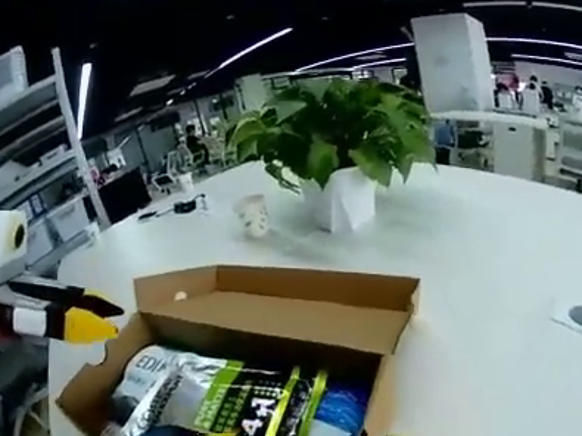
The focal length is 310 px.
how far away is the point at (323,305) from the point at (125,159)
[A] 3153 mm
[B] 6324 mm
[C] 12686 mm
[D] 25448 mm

B

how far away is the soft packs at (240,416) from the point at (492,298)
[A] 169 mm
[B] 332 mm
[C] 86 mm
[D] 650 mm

B

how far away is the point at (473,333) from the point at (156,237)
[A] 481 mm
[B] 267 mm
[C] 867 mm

C

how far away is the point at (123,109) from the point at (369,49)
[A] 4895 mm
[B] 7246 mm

A

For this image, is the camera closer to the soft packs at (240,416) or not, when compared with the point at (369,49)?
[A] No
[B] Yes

B

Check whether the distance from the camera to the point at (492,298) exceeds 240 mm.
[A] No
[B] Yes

B

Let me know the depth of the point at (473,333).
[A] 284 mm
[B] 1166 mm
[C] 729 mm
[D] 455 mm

A

